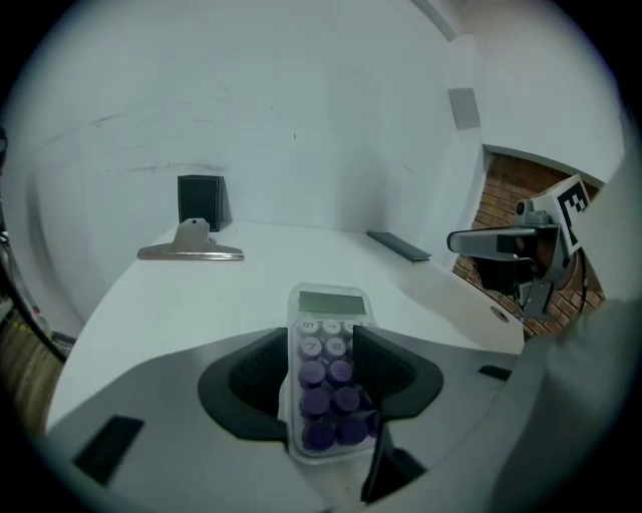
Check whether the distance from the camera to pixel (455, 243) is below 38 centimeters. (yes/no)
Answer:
yes
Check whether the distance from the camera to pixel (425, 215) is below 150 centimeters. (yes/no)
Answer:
yes
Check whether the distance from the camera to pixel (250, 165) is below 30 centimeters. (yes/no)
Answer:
no
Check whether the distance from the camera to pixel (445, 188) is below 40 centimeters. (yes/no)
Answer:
no
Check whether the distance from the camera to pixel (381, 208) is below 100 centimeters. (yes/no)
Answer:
yes
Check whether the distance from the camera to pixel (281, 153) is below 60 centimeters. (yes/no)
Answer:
yes
